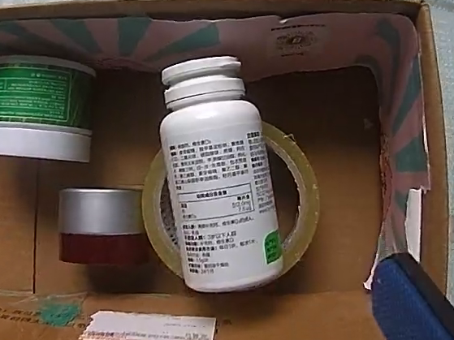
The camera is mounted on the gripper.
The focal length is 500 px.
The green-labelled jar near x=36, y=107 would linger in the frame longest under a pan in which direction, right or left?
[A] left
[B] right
[A] left

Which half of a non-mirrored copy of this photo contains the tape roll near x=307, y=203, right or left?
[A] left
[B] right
[B] right

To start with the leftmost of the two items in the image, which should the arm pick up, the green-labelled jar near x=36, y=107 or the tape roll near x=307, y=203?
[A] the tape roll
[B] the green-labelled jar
[B] the green-labelled jar

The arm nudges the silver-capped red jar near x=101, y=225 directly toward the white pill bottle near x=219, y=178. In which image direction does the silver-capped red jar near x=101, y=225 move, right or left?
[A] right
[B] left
[A] right

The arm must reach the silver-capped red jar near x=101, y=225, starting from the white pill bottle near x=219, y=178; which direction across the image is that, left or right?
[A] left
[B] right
[A] left

